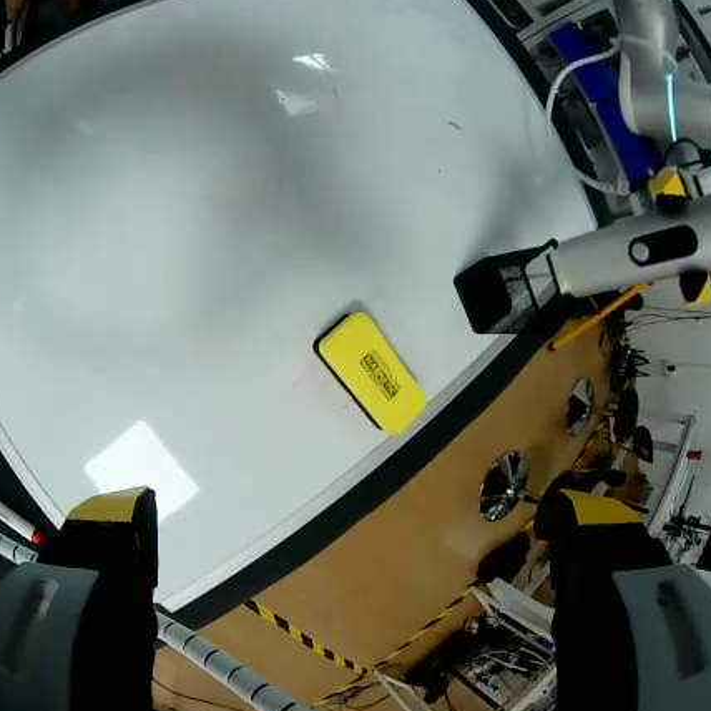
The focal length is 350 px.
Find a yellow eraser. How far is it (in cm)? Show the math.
Location: (354, 349)
Edges: (350, 392), (397, 355)
Size in the image = √((397 - 350)² + (392 - 355)²) = 60 px
True size ≈ 5.2 cm
Depth = focal length · true size / size in the image = 350 · 5.2 / 60 = 30.3 cm
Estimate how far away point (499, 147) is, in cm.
40.1
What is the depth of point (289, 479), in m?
0.289
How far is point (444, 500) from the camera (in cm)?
138.0
